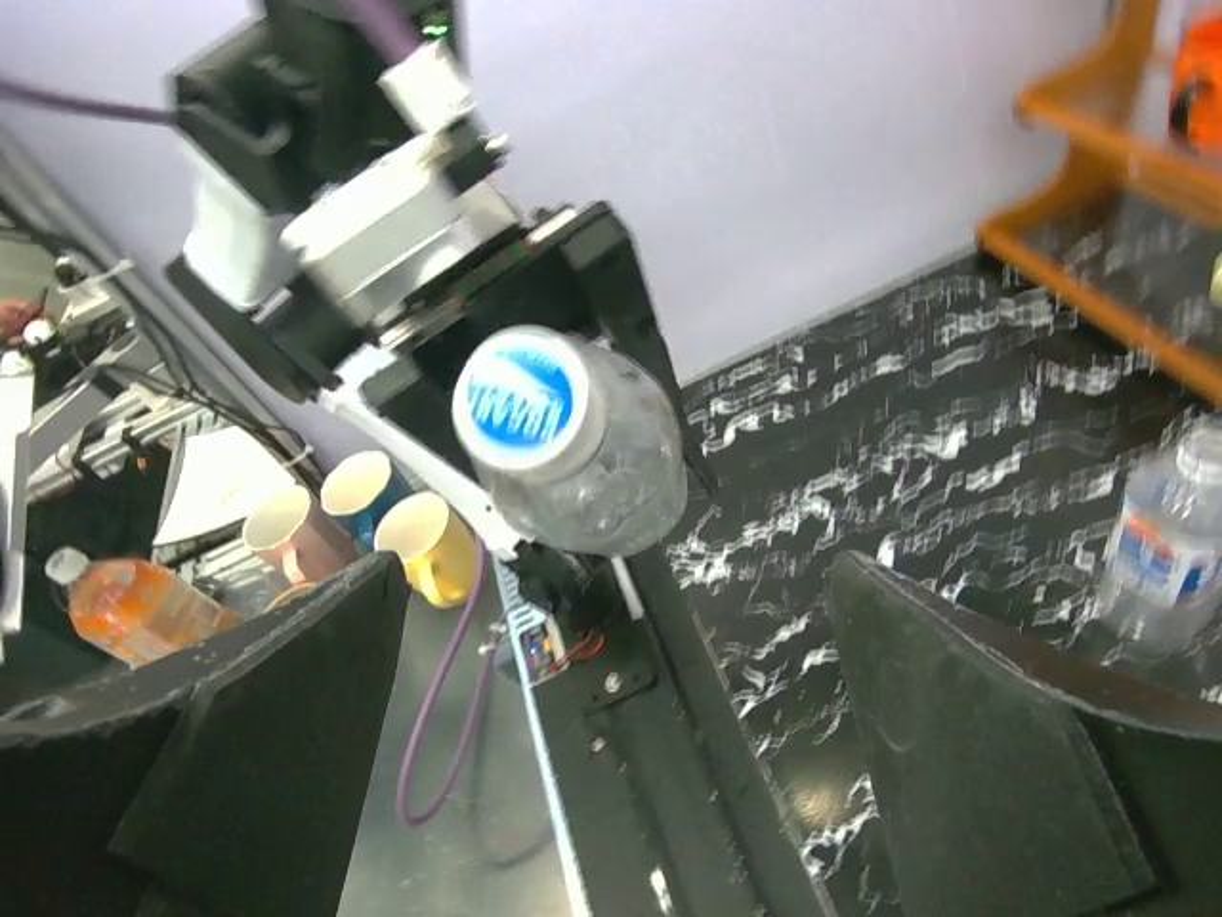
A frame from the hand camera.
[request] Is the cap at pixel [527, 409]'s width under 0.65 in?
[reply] nope
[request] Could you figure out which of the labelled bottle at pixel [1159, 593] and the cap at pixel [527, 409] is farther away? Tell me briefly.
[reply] It would be the labelled bottle.
